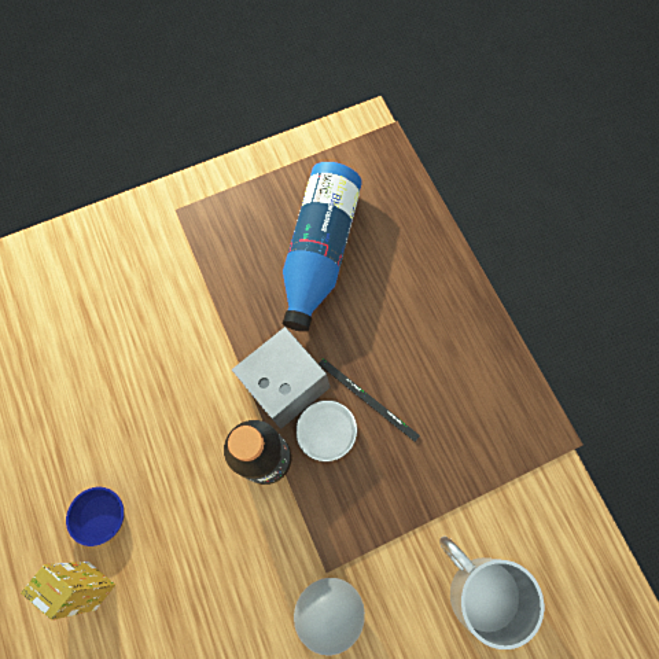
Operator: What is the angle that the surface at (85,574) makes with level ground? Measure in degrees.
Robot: 90 deg
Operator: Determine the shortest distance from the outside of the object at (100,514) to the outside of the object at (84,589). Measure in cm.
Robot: 1.5 cm
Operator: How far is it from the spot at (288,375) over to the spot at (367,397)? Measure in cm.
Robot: 9.7 cm
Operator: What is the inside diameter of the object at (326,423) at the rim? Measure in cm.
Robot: 6.1 cm
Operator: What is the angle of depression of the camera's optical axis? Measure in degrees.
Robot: 71 deg
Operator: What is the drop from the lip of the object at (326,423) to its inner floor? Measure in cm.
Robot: 1.2 cm
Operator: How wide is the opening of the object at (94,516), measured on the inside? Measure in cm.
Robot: 5.3 cm
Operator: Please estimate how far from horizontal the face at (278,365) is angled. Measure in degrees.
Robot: 0 deg
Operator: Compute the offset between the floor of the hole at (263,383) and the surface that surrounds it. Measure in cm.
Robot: 0.7 cm
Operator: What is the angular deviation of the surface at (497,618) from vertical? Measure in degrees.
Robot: 90 deg
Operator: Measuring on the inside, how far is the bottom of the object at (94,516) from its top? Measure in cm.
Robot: 1.5 cm
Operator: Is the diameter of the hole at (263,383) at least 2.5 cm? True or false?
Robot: False
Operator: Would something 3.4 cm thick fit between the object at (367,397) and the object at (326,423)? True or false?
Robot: False
